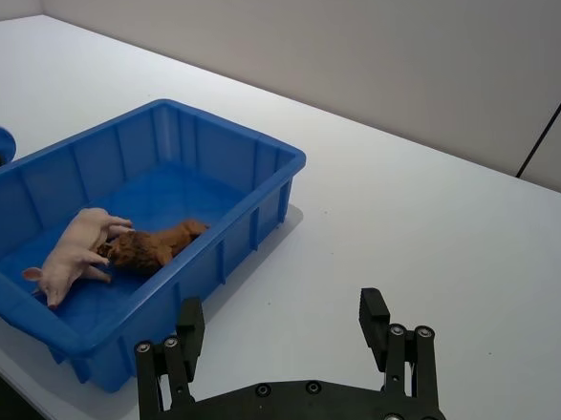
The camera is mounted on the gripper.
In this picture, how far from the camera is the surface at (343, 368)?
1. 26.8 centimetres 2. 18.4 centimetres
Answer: 1
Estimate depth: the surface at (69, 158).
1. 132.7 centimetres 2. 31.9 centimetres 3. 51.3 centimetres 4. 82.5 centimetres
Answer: 2
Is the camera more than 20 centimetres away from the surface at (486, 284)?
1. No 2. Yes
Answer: 2
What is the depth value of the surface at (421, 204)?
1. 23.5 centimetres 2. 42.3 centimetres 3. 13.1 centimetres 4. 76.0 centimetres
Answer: 2
